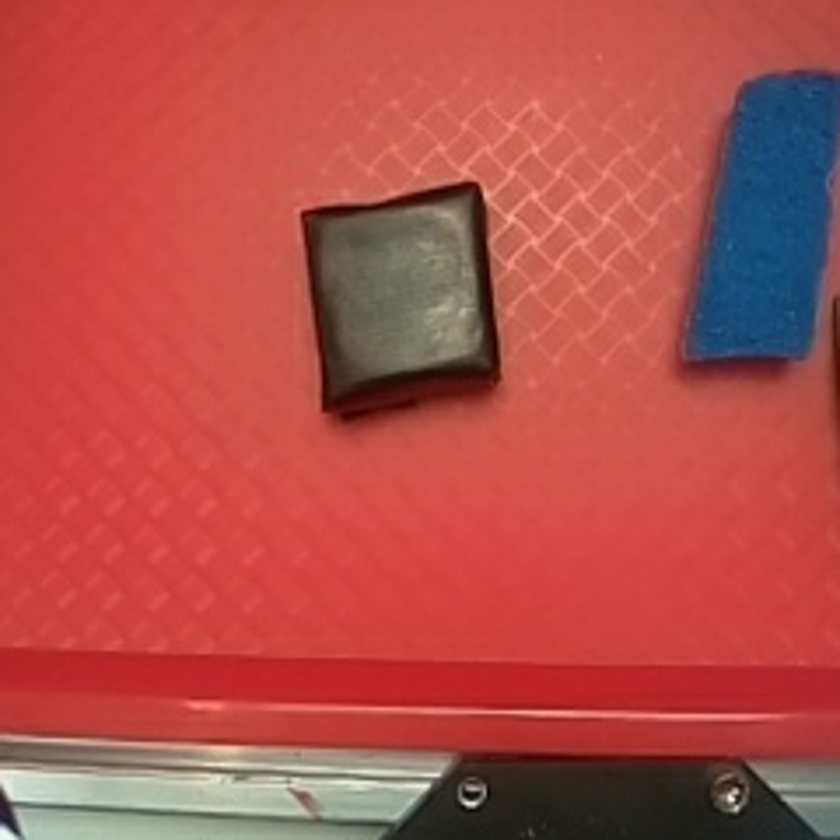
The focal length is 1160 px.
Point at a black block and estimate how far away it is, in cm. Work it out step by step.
Location: (400, 271)
Opposite edges: (316, 308), (490, 288)
Apparent size = √((490 - 316)² + (308 - 288)²) = 175 px
Actual size ≈ 4.0 cm
Distance = focal length × actual size / apparent size = 1160 × 4.0 / 175 = 26.5 cm
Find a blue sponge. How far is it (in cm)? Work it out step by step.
Location: (757, 295)
Opposite edges: (746, 358), (803, 73)
Apparent size = √((803 - 746)² + (358 - 73)²) = 291 px
Actual size ≈ 7.0 cm
Distance = focal length × actual size / apparent size = 1160 × 7.0 / 291 = 27.9 cm
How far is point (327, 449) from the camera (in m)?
0.272
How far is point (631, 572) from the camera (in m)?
0.270
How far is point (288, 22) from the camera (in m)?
0.283
